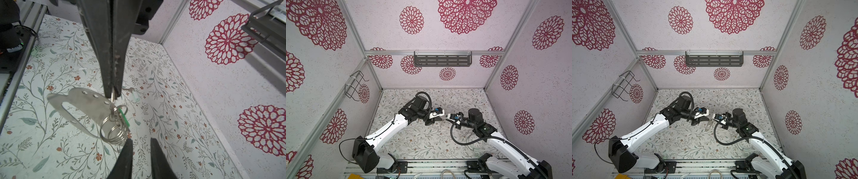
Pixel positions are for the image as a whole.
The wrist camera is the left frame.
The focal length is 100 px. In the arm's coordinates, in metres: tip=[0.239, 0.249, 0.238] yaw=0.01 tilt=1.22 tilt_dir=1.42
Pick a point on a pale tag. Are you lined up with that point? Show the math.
Pale tag: at (134, 94)
Where the gripper would land if it went straight down: (105, 167)
Offset right in the image: about 0.066 m
Offset up in the image: about 0.224 m
Image right, in the arm's axes = (cos(yaw), sin(yaw)) = (cos(0.01), sin(0.01)) = (1.000, 0.010)
Image up, in the arm's axes = (-sin(yaw), cos(yaw)) = (-0.010, 1.000)
Move = offset right * image right + offset up * image up = 0.066 * (1.000, 0.010) + 0.224 * (-0.010, 1.000) = (0.064, 0.225) m
Target = tip + move = (0.239, 0.249) + (0.064, 0.225) = (0.303, 0.474) m
Length of the move = sqrt(0.064^2 + 0.225^2) = 0.234 m
Lined up (within 0.02 m)? 0.234 >= 0.02, so no
